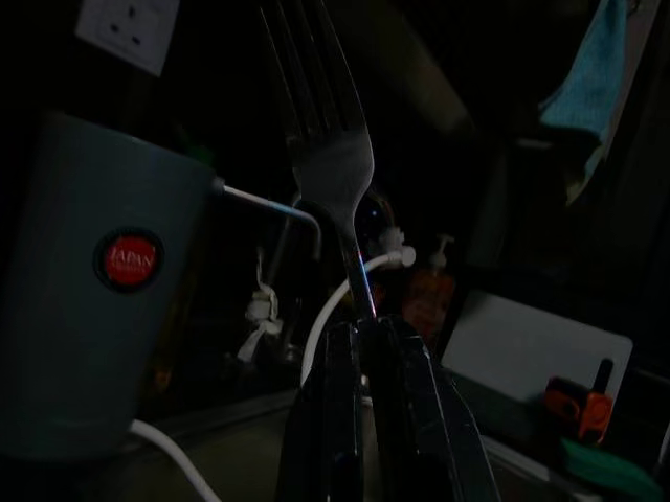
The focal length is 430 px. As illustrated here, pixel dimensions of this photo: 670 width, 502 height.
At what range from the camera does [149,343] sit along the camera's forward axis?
324mm

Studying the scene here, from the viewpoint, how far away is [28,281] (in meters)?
0.272

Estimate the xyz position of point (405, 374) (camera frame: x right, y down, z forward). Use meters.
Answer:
(0.013, 0.024, 0.080)

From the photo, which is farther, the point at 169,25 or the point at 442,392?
the point at 169,25

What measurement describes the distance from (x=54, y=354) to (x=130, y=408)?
0.080m

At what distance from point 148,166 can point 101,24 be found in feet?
0.623

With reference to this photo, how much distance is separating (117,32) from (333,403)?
17.20 inches

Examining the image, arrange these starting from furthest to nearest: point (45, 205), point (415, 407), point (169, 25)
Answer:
1. point (169, 25)
2. point (45, 205)
3. point (415, 407)

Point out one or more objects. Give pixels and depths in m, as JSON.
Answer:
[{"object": "silver fork", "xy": [333, 168], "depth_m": 0.125}]

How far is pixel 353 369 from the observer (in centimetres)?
8.2

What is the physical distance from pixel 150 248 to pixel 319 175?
0.214 meters

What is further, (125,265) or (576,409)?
(576,409)

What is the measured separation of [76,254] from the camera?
274mm

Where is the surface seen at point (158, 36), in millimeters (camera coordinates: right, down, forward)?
(-175, -205, 417)

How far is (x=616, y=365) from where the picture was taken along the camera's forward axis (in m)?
0.805

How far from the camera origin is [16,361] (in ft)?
0.905

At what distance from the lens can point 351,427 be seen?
0.229ft

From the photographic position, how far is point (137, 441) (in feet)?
1.281
